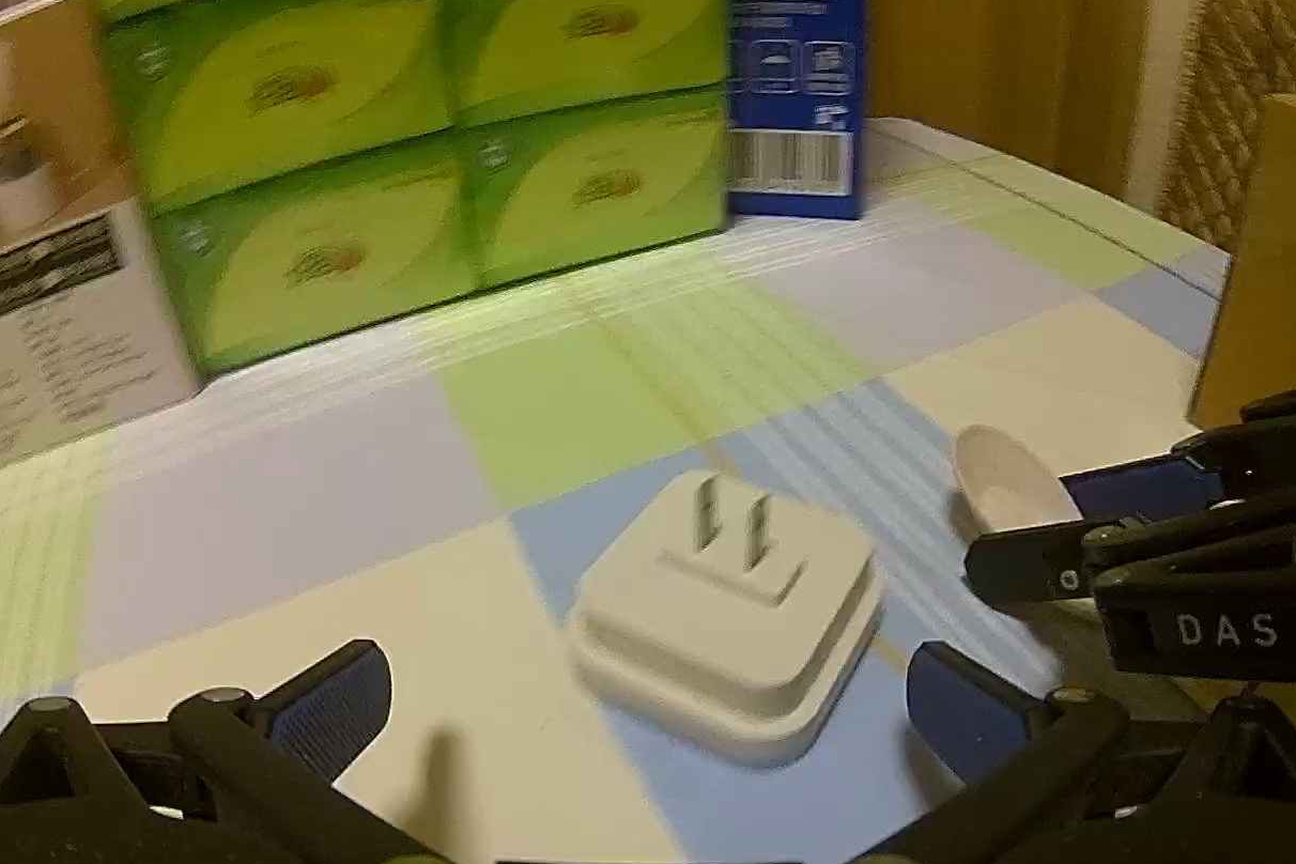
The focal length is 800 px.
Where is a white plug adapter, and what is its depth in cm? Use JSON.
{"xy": [729, 630], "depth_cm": 16.5}
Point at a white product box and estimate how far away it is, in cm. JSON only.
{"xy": [14, 233], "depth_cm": 22.9}
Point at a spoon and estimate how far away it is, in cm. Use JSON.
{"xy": [1004, 471], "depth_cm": 22.2}
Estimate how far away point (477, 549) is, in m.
0.229
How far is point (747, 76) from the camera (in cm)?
37.4
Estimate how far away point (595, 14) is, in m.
0.304
